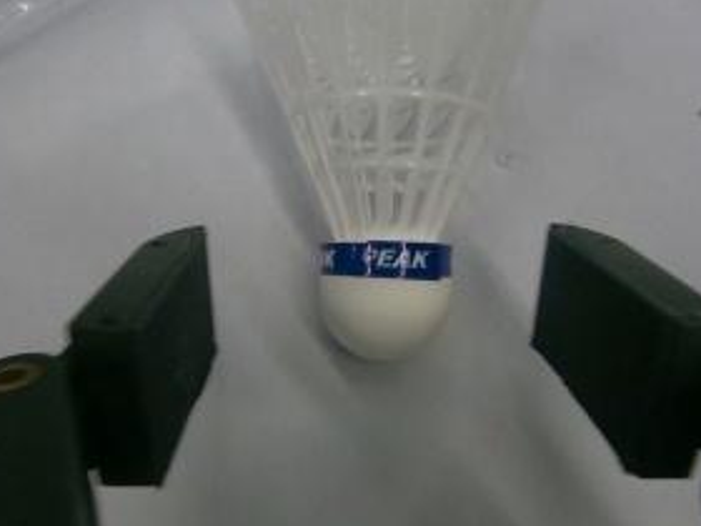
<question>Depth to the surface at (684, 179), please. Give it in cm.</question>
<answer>Approx. 12.6 cm.</answer>
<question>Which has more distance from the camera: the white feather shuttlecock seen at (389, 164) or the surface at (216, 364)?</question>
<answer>The surface at (216, 364).</answer>
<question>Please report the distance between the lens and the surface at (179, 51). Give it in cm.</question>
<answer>Approx. 13.8 cm.</answer>
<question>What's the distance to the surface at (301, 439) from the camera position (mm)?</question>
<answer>Approx. 114 mm.</answer>
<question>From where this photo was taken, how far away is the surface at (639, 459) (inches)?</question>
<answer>Approx. 2.8 in.</answer>
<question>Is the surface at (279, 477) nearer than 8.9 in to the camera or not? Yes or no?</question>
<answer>Yes.</answer>
